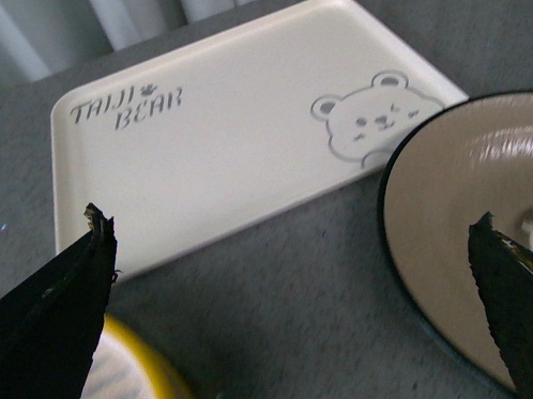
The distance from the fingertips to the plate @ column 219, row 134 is 13.1 in.
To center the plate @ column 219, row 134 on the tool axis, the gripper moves 1.5 in left and 5.2 in down.
